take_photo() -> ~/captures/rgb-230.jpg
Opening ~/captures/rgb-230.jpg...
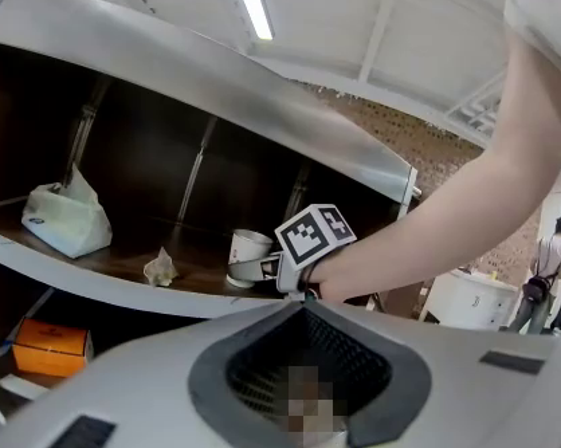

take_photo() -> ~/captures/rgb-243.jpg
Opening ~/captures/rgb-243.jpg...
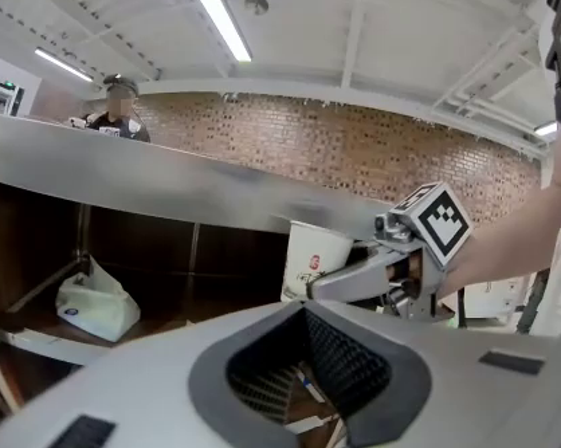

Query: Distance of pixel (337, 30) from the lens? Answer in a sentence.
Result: Pixel (337, 30) sits about 136 cm away.
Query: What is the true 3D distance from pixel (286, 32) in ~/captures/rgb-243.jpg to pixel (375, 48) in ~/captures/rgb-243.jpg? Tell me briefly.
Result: Somewhere around 92 cm.
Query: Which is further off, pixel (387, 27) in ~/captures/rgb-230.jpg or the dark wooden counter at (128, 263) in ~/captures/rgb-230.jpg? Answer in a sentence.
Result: Pixel (387, 27) in ~/captures/rgb-230.jpg sits farther back.
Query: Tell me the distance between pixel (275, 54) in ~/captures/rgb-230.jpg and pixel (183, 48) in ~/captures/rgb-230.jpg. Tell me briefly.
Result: Just about 281 cm.
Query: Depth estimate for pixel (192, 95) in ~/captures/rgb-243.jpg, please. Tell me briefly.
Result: Roughly 238 cm.
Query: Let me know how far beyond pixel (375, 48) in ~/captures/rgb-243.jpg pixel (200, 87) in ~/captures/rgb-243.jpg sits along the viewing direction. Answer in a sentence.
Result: That's about 84 cm.
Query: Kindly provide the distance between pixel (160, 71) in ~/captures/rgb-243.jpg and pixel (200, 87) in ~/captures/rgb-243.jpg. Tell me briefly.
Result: Roughly 97 cm in a straight line.
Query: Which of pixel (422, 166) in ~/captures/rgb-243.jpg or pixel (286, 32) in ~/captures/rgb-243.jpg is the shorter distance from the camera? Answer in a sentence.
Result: Pixel (286, 32) in ~/captures/rgb-243.jpg is the nearer one.
